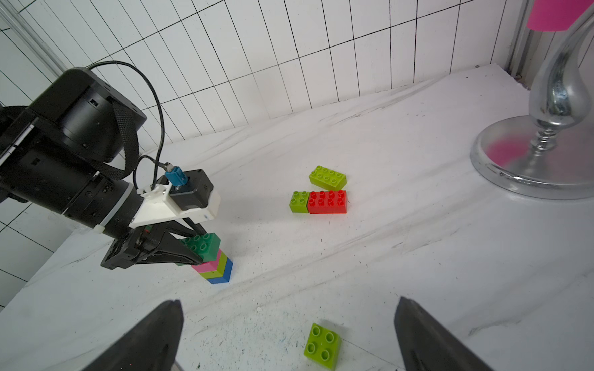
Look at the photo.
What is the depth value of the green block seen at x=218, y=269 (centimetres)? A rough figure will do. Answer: about 33cm
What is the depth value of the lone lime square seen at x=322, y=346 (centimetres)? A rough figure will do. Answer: about 25cm
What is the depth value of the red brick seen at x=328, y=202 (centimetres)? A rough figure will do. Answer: about 37cm
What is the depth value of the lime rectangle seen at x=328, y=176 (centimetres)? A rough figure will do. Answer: about 42cm
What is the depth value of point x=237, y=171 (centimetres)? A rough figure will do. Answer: about 56cm
